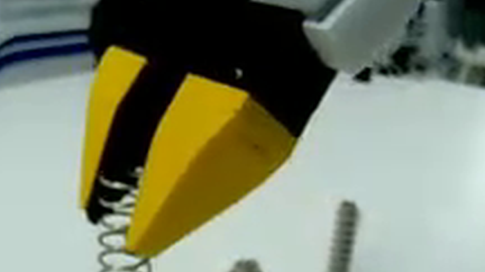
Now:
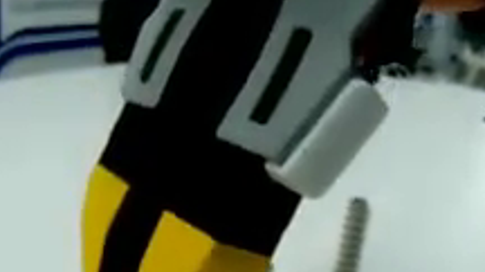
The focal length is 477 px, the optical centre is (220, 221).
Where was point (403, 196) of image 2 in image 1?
[395, 195]
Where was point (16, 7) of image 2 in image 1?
[7, 15]
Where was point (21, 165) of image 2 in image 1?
[14, 173]
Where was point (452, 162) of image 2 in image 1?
[446, 159]
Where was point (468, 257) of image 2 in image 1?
[464, 254]
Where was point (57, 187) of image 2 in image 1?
[50, 195]
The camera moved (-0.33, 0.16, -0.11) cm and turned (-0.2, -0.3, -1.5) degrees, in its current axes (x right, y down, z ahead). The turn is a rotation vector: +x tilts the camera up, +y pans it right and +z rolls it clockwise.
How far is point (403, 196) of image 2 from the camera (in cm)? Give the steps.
In image 1: (395, 195)
Lens distortion: too large to triangulate
Depth by eye ≈ 44.5 cm
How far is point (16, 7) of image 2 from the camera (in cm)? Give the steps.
In image 1: (7, 15)
Lens distortion: too large to triangulate
Depth by eye ≈ 198.8 cm
